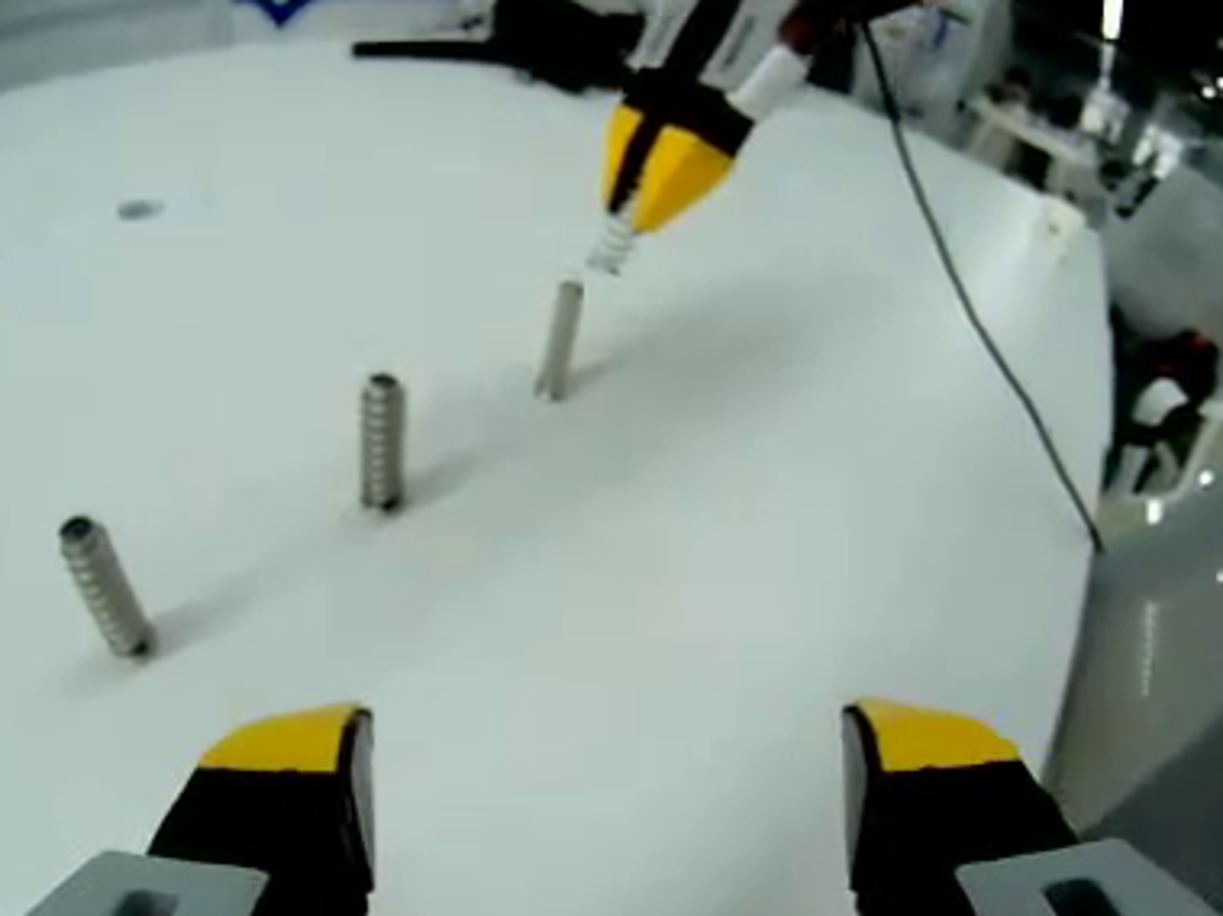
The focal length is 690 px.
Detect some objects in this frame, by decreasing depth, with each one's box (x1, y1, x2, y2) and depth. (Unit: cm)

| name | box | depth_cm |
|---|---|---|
| metal spring | [536, 281, 584, 403] | 31.8 |
| metal spring | [587, 213, 639, 274] | 29.4 |
| metal spring | [361, 374, 407, 513] | 21.9 |
| metal spring | [58, 516, 155, 658] | 14.2 |

